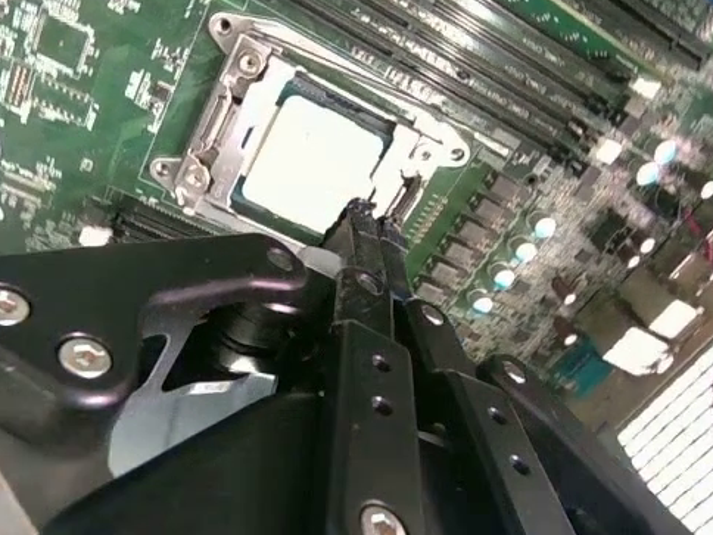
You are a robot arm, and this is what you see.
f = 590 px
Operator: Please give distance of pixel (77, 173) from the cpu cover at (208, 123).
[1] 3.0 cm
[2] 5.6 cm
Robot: 2
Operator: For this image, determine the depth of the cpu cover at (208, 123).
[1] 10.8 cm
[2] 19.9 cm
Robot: 2
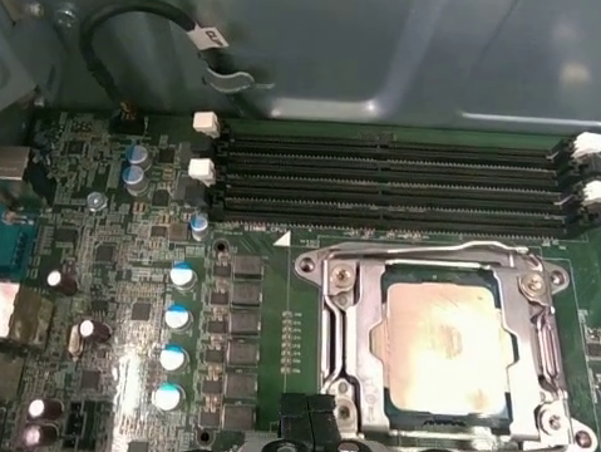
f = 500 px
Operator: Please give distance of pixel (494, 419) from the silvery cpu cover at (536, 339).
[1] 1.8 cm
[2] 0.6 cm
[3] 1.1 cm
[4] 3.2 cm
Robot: 4
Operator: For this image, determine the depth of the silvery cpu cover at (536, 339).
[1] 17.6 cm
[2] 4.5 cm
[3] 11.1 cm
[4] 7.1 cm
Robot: 1
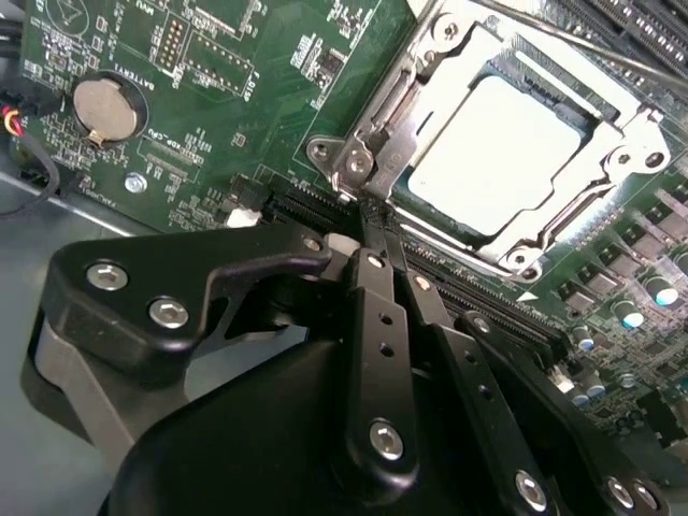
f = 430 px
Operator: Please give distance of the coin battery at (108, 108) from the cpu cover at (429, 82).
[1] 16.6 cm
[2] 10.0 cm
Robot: 2
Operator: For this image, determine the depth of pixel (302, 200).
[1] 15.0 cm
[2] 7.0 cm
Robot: 1
